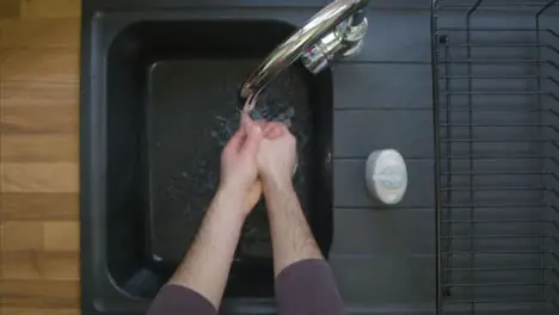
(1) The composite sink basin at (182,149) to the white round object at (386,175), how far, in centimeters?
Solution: It's about 35.0 cm.
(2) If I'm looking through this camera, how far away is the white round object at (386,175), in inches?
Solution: Approximately 48.1 in.
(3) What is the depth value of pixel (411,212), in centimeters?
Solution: 126.4 cm from the camera.
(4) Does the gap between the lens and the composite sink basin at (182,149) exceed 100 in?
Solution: no
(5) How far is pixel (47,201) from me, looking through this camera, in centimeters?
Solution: That's 127.3 cm.
